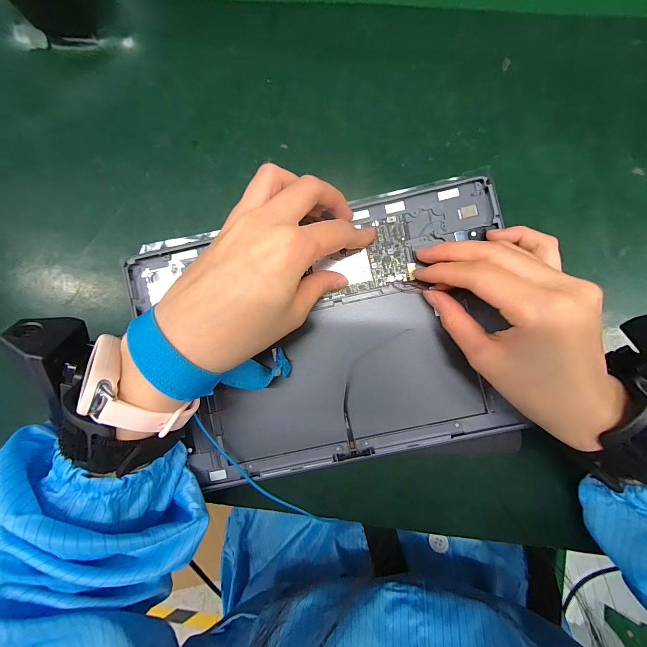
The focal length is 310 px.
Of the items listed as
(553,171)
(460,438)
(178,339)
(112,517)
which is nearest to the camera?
(178,339)

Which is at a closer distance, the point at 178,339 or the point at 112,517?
the point at 178,339

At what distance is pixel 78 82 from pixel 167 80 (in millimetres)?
76

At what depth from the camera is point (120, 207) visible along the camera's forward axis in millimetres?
251

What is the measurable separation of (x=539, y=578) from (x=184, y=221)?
49.7 centimetres

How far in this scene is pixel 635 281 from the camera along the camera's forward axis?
8.93 inches

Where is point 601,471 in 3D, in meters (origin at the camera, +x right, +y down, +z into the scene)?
(0.147, 0.078, 0.165)

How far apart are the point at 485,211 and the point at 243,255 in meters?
0.17

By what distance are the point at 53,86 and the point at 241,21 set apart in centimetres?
16.2

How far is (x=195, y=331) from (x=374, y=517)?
200mm

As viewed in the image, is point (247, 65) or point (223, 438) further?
point (247, 65)

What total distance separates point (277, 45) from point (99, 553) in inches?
13.76

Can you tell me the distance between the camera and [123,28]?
24.7cm

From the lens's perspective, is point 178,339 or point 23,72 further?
point 23,72

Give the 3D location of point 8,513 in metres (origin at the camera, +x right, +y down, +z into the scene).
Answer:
(-0.149, 0.090, 0.148)

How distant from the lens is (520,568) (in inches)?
13.05

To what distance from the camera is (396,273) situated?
0.696 ft

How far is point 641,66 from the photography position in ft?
0.74

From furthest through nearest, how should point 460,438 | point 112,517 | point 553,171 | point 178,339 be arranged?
point 553,171 > point 460,438 > point 112,517 > point 178,339

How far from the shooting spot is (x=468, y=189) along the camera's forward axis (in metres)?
0.21

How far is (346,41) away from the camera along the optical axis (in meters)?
0.24

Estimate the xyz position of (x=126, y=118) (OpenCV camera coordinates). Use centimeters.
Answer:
(-16.0, -16.6, 25.3)

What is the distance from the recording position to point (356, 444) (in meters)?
0.21
